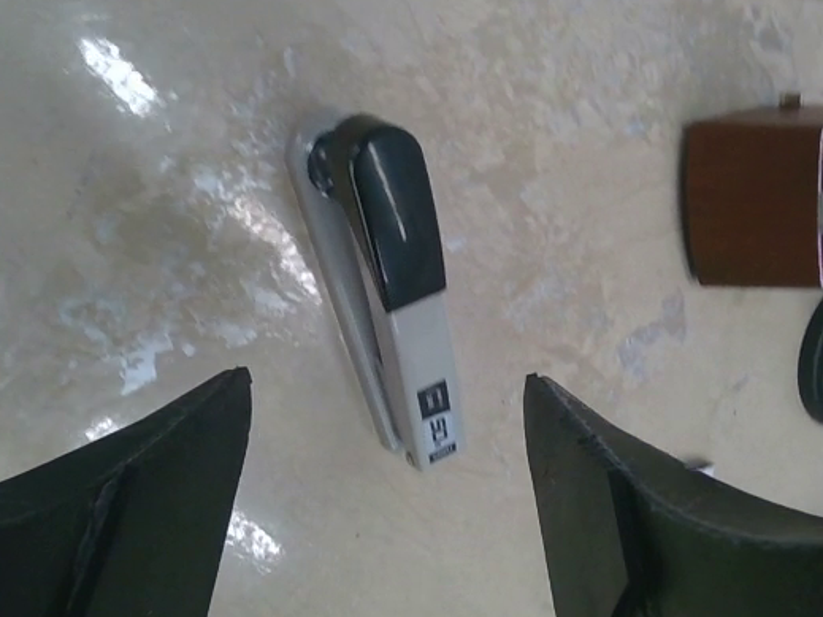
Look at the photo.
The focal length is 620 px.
The Euclidean distance from the gripper fingertips to the small grey-and-black stapler @ (387,298) is 7.0 cm.
